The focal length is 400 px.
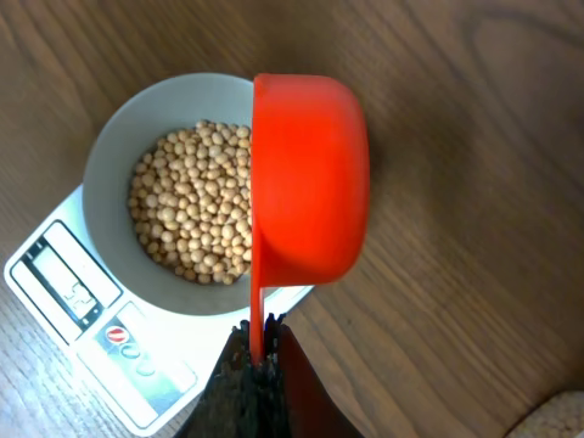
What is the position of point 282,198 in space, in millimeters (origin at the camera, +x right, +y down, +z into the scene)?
(-2, -5, 93)

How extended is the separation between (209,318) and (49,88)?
0.719 feet

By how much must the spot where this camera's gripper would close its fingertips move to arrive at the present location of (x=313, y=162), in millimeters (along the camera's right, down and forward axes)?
(15, -48, 1)

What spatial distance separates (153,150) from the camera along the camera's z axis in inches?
8.80

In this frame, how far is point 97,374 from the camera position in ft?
0.810

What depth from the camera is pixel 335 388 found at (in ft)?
0.879

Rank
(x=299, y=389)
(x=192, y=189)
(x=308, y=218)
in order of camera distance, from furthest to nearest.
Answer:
(x=192, y=189)
(x=308, y=218)
(x=299, y=389)

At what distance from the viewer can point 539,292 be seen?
0.907ft

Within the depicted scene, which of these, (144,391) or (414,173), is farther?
(414,173)

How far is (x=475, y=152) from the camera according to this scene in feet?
0.919

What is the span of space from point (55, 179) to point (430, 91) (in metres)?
0.272

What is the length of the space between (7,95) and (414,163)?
298 mm

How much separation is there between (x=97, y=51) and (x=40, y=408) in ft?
0.852

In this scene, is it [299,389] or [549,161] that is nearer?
[299,389]

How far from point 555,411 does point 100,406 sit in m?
0.288

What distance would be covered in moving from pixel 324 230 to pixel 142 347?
19.8cm

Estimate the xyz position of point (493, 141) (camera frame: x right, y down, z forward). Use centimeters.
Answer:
(13.5, -5.2, 28.1)

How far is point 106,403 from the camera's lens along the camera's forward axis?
26.1 cm

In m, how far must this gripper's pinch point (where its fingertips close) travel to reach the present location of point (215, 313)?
0.095

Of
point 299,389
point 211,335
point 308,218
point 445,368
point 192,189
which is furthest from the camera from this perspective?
point 445,368

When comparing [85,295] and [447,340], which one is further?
[447,340]

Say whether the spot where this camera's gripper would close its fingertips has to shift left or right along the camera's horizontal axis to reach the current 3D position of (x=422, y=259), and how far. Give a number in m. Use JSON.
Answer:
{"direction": "right", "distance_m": 0.097}

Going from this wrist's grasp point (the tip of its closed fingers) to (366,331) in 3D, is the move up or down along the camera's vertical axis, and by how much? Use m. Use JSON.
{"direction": "down", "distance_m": 0.041}

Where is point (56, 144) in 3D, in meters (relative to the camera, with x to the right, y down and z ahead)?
(-0.172, -0.055, 0.270)

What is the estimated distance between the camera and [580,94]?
28.5cm

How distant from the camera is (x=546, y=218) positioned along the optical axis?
11.00 inches

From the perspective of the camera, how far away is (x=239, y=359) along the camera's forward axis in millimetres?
76
